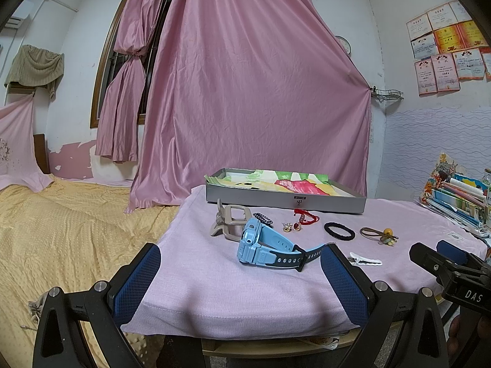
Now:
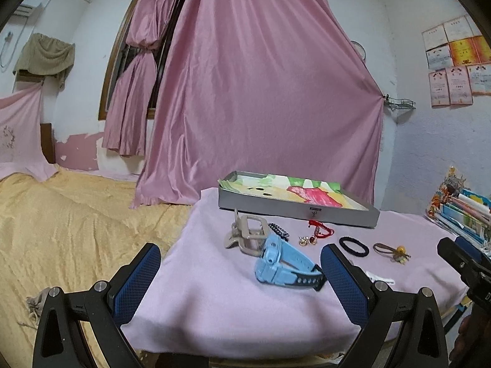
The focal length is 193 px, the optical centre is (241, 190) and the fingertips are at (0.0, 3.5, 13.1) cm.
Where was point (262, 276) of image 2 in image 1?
[243, 257]
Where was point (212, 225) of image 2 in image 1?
[199, 218]
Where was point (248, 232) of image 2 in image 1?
[230, 219]
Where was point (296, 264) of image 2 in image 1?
[277, 247]
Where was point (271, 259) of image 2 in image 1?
[250, 240]
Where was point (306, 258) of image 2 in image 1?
[287, 241]
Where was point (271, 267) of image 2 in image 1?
[250, 247]
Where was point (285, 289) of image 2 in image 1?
[267, 270]
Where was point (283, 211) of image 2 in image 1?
[268, 201]
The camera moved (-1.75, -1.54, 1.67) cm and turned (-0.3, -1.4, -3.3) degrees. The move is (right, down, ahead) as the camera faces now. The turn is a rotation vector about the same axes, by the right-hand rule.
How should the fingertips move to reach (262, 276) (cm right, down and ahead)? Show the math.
Same point in image 1: (243, 257)
Lens distortion: too large to triangulate
Depth ~ 17.7 cm
Right of the camera ~ 2.2 cm
Down from the camera ~ 8.5 cm
Offset = (right, down, depth) - fingertips = (2.2, 8.5, 17.7) - (0.0, 3.5, 13.1) = (2.2, 5.0, 4.6) cm
Between the fingers? no
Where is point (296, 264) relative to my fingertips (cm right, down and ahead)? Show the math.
Same point in image 1: (277, 247)
Lens distortion: too large to triangulate
Depth ~ 19.9 cm
Right of the camera ~ 6.2 cm
Down from the camera ~ 8.4 cm
Offset = (right, down, depth) - fingertips = (6.2, 8.4, 19.9) - (0.0, 3.5, 13.1) = (6.2, 4.9, 6.8) cm
Between the fingers? no
